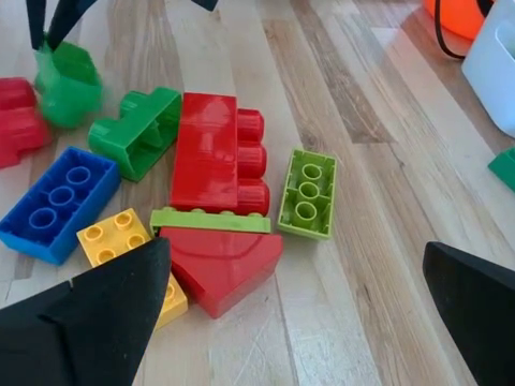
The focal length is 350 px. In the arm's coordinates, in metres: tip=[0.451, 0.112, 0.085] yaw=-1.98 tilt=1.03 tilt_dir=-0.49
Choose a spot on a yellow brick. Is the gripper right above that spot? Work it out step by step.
Yellow brick: pixel (117, 235)
Where the gripper would land: (263, 340)
Gap right in the image ≈ -0.083 m
Gap up in the image ≈ 0.045 m
Image right, in the arm's axes = (cos(yaw), sin(yaw)) = (cos(-1.98), sin(-1.98)) = (-0.398, -0.917)
Image up, in the arm's axes = (-sin(yaw), cos(yaw)) = (0.917, -0.398)
Move = gap right × image right + gap up × image up = -0.083 × (-0.398, -0.917) + 0.045 × (0.917, -0.398) = (0.074, 0.058) m
New position = tip + move = (0.451, 0.112) + (0.074, 0.058) = (0.525, 0.170) m
Distance to move = √(0.074² + 0.058²) = 0.094 m
Lined up (within 0.02 m)? 0.094 ≥ 0.02, so no
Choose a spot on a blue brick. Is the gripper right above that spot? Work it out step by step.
Blue brick: pixel (62, 204)
Where the gripper would land: (263, 340)
Gap right in the image ≈ -0.114 m
Gap up in the image ≈ 0.060 m
Image right, in the arm's axes = (cos(yaw), sin(yaw)) = (cos(-1.98), sin(-1.98)) = (-0.398, -0.917)
Image up, in the arm's axes = (-sin(yaw), cos(yaw)) = (0.917, -0.398)
Move = gap right × image right + gap up × image up = -0.114 × (-0.398, -0.917) + 0.060 × (0.917, -0.398) = (0.100, 0.081) m
New position = tip + move = (0.451, 0.112) + (0.100, 0.081) = (0.551, 0.193) m
Distance to move = √(0.100² + 0.081²) = 0.129 m
Lined up (within 0.02 m)? 0.129 ≥ 0.02, so no
